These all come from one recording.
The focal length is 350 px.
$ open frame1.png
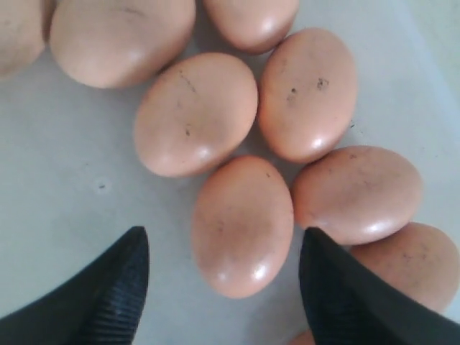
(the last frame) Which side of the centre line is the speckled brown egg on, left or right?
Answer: right
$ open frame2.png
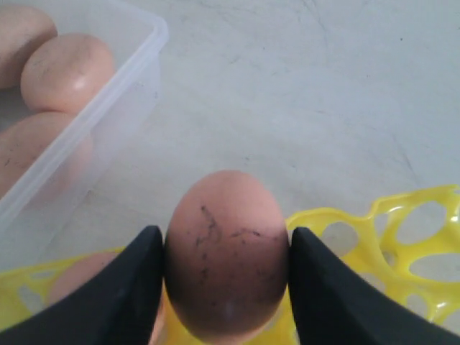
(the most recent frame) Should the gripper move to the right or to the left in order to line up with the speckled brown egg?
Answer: left
